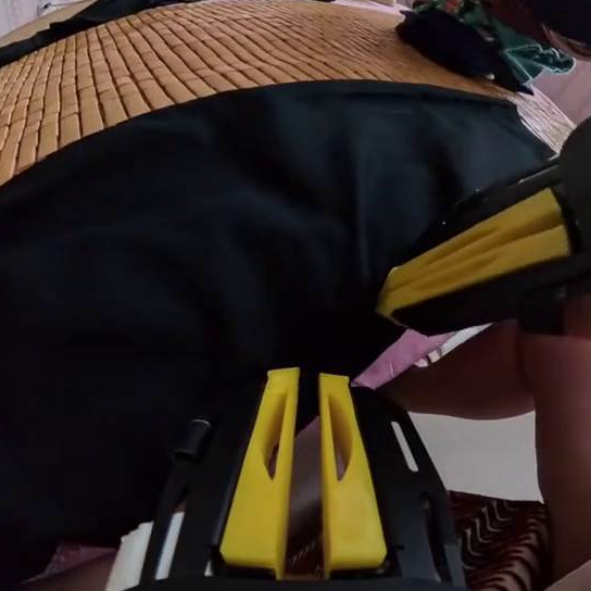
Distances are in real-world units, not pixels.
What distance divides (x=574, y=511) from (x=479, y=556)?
0.099 metres

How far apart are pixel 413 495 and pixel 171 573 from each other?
0.201 ft

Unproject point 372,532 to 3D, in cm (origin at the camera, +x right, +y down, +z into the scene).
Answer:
(1.7, 5.2, 5.3)

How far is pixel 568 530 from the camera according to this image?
12.8 cm

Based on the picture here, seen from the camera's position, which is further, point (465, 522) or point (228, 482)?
point (465, 522)

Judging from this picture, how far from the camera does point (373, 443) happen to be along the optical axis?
0.079 metres

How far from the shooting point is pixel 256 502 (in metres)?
0.061

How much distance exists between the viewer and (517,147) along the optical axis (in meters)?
0.400

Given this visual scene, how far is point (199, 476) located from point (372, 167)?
25.6cm

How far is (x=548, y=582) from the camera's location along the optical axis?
114 mm

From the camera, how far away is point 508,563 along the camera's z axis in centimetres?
14.5

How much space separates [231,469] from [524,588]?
267mm

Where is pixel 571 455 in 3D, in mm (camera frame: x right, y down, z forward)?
(228, 115, 160)

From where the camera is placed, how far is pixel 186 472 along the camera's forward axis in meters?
0.070

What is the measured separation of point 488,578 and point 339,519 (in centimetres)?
24.8

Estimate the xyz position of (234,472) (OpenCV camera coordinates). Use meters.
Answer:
(-0.017, 0.045, 0.070)

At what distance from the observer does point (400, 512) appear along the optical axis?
0.057m

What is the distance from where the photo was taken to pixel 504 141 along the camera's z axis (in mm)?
389

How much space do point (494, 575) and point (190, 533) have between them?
272 mm

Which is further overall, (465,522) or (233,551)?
(465,522)
